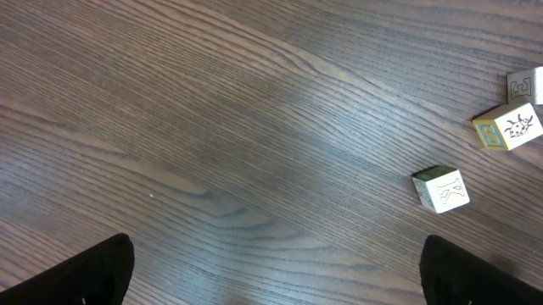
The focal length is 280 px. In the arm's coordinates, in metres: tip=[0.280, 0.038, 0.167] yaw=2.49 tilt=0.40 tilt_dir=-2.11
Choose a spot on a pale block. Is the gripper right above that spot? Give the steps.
Pale block: at (524, 80)
Spot straight below the gripper: (280, 177)
Offset right in the picture ≈ 0.207 m
Offset up in the picture ≈ 0.088 m
Picture right, in the arm's axes = (cos(yaw), sin(yaw)) = (cos(2.49), sin(2.49)) = (-0.795, 0.606)
Picture up, in the arm's axes = (-sin(yaw), cos(yaw)) = (-0.606, -0.795)
Move = offset right × picture right + offset up × picture up = 0.207 × (-0.795, 0.606) + 0.088 × (-0.606, -0.795) = (-0.218, 0.055) m
New position = tip + move = (0.280, 0.038) + (-0.218, 0.055) = (0.062, 0.093) m
Length of the move = √((-0.218)² + 0.055²) = 0.225 m
Lined up (within 0.02 m)? 0.225 ≥ 0.02, so no
